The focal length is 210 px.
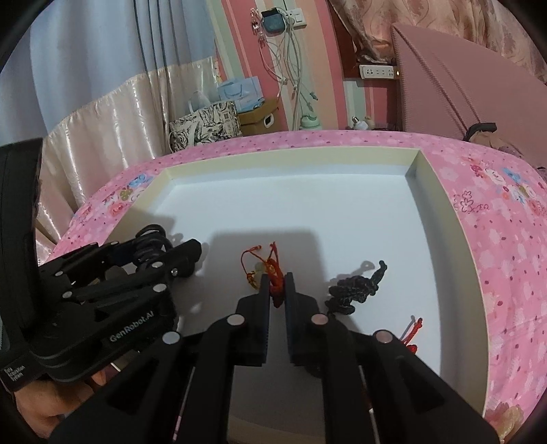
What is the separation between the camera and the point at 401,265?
5.10 inches

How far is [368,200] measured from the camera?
0.182 m

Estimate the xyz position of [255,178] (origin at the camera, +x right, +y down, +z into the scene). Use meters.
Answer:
(-0.022, -0.055, 0.246)

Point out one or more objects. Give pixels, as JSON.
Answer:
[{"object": "red cord bracelet", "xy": [270, 269]}]

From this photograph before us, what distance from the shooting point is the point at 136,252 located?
0.138m

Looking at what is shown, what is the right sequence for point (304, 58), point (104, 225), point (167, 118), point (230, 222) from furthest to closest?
1. point (304, 58)
2. point (167, 118)
3. point (104, 225)
4. point (230, 222)

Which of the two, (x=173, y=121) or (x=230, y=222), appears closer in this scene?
(x=230, y=222)

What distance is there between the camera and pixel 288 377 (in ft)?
0.320

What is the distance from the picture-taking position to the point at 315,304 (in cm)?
8.8

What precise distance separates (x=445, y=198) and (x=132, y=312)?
0.209 m

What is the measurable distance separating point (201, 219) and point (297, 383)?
0.594ft

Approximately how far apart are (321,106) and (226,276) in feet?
2.957

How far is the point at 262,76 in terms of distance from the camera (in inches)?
30.83

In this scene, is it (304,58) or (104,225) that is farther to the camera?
(304,58)

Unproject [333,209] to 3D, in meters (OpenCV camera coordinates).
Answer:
(0.053, -0.014, 0.184)

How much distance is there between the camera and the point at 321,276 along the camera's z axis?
0.142 m

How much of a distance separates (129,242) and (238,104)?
720mm

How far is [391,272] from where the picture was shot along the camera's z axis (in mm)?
129
